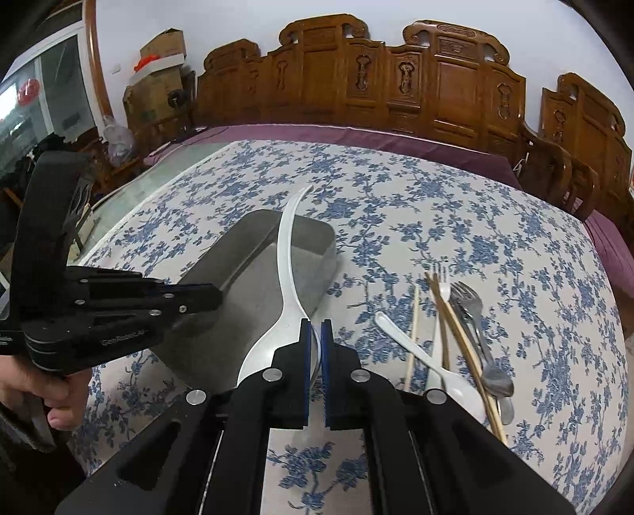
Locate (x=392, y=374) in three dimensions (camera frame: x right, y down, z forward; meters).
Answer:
(0.069, 0.096, 0.198)

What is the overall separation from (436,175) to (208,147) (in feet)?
2.362

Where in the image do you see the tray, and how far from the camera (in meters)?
(321, 242), 0.285 meters

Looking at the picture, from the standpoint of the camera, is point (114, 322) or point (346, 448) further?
point (346, 448)

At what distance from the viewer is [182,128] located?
1413 mm

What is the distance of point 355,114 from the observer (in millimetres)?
1043

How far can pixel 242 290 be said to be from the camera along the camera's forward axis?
276 mm

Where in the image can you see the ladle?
(286, 254)

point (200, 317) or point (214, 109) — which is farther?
point (214, 109)

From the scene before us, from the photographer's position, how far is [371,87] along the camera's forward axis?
36.86 inches

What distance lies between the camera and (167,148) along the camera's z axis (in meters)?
1.224

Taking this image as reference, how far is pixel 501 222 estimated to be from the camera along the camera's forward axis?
33.1 cm

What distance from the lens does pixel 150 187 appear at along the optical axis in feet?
1.823

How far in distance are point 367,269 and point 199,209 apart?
1.080ft

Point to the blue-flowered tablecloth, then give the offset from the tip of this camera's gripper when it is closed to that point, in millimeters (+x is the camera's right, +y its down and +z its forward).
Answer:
(515,246), offset (318, -70, 162)

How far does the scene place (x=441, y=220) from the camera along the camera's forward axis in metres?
0.339

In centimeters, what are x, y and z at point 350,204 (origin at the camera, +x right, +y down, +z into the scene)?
(5.6, -10.1, 38.1)

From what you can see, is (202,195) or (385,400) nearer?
(385,400)

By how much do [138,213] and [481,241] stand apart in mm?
657

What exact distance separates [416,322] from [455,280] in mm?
86
